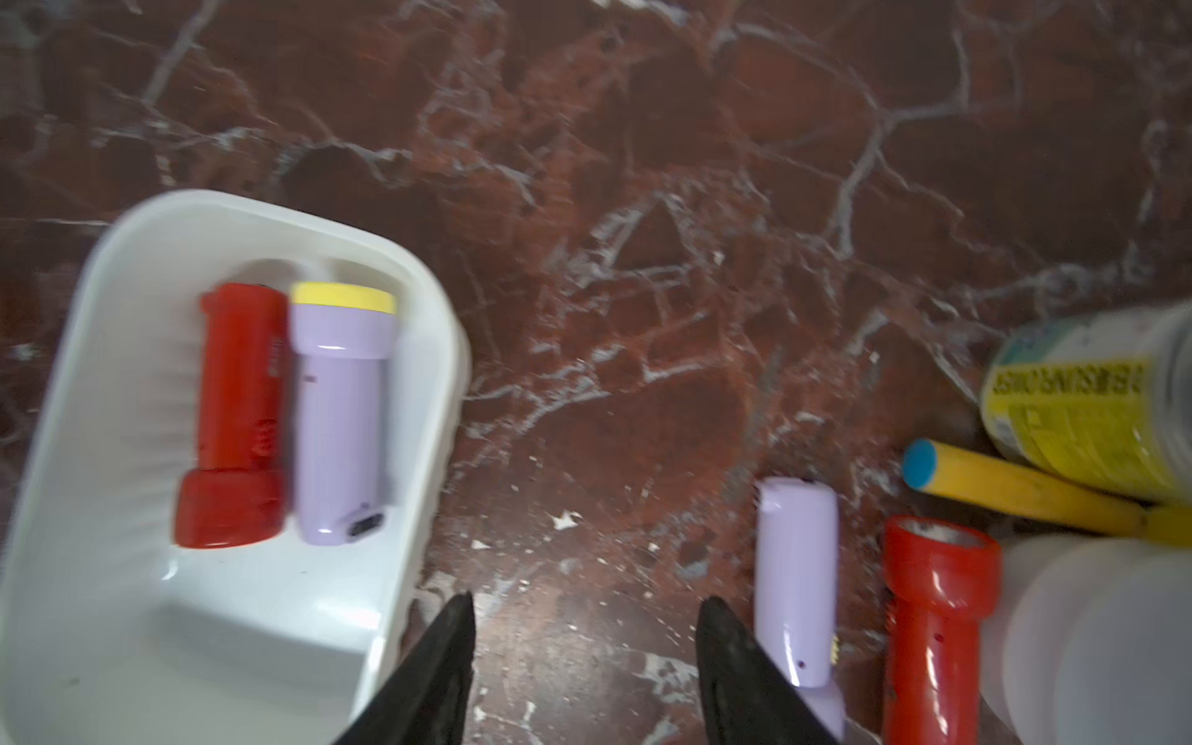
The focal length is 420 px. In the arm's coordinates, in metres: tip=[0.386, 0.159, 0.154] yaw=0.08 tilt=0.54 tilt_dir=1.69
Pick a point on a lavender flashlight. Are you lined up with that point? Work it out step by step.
Lavender flashlight: at (341, 316)
Spot straight below the gripper: (589, 490)
Gap right in the picture ≈ -0.120 m
Gap up in the picture ≈ 0.084 m
Picture right, in the arm's axes = (cos(yaw), sin(yaw)) = (cos(0.08), sin(0.08)) = (0.997, 0.080)
Picture up, in the arm's axes = (-sin(yaw), cos(yaw)) = (-0.080, 0.997)
Move = gap right · picture right + gap up · picture up = -0.120 · (0.997, 0.080) + 0.084 · (-0.080, 0.997) = (-0.126, 0.074) m
New position = tip + move = (0.386, 0.159) + (-0.126, 0.074) = (0.260, 0.233) m
Length of the move = √((-0.126)² + 0.074²) = 0.146 m
Lined up (within 0.02 m)? 0.146 ≥ 0.02, so no
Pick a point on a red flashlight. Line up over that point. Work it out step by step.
Red flashlight: at (230, 498)
Spot straight below the gripper: (589, 490)
Gap right in the picture ≈ -0.172 m
Gap up in the picture ≈ 0.002 m
Picture right, in the arm's axes = (cos(yaw), sin(yaw)) = (cos(0.08), sin(0.08)) = (0.997, 0.080)
Picture up, in the arm's axes = (-sin(yaw), cos(yaw)) = (-0.080, 0.997)
Move = gap right · picture right + gap up · picture up = -0.172 · (0.997, 0.080) + 0.002 · (-0.080, 0.997) = (-0.172, -0.012) m
New position = tip + move = (0.386, 0.159) + (-0.172, -0.012) = (0.214, 0.147) m
Length of the move = √((-0.172)² + (-0.012)²) = 0.172 m
Lined up before moving (within 0.02 m)? 0.172 ≥ 0.02, so no
